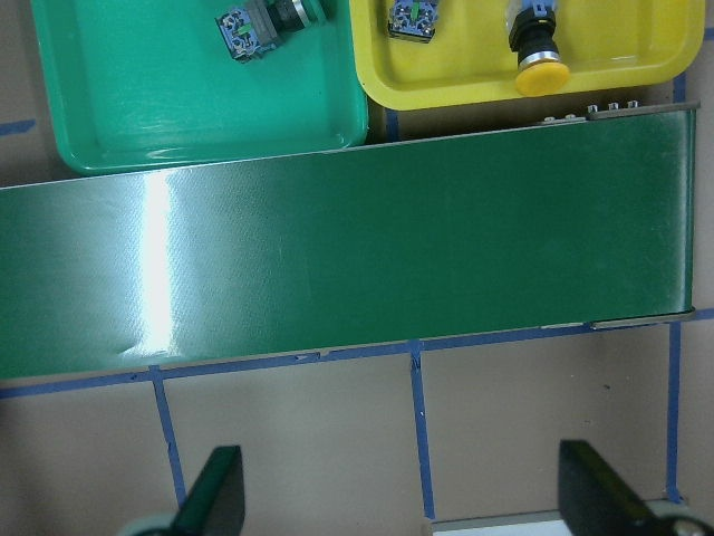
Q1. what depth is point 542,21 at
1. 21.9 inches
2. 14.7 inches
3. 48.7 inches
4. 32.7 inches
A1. 2

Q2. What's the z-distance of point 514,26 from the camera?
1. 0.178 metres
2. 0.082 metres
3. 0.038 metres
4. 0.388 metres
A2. 4

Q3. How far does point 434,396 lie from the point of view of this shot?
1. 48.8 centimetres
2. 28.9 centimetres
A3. 1

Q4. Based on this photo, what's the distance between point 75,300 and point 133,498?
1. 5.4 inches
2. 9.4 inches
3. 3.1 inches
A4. 2

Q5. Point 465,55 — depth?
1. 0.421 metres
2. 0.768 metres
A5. 1

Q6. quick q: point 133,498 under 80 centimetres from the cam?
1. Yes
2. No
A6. 1

